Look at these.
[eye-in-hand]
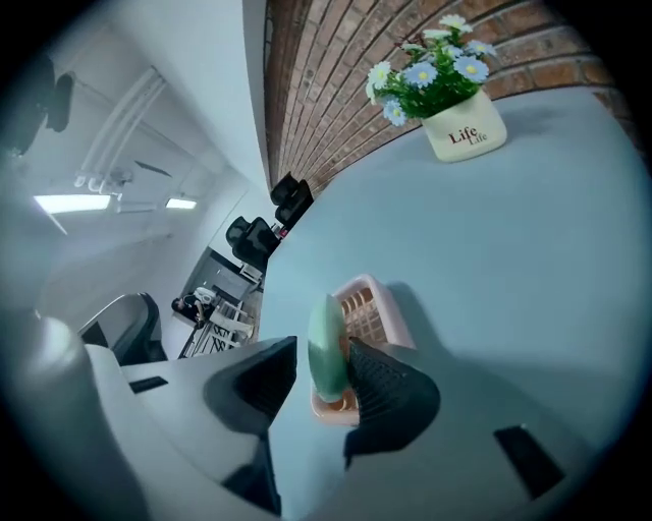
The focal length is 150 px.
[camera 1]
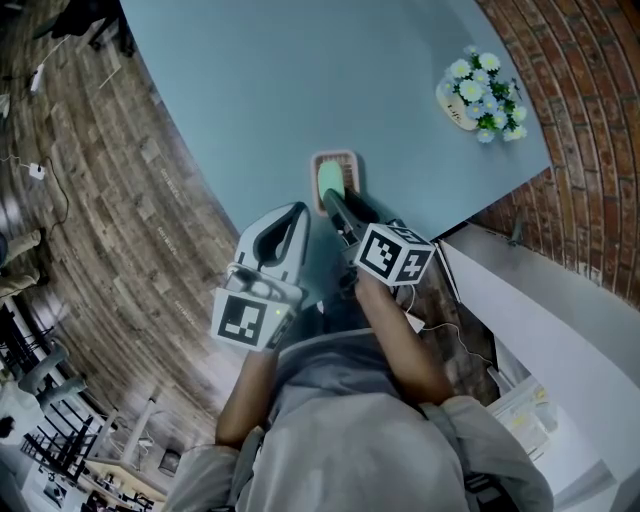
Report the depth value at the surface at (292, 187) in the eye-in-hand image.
The surface at (292, 187) in the eye-in-hand image sits about 126.5 cm away.
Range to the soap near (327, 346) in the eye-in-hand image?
About 9.0 cm from the camera.
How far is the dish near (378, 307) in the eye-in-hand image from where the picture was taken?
Estimated at 12.2 cm.
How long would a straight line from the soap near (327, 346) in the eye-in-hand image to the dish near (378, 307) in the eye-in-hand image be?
About 5.6 cm apart.
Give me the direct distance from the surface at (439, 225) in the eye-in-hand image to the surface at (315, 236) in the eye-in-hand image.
Somewhere around 38.0 cm.
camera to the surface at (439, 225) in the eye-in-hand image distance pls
Around 15.0 cm.
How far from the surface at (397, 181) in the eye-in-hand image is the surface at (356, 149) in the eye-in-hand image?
I'd say 57.7 cm.
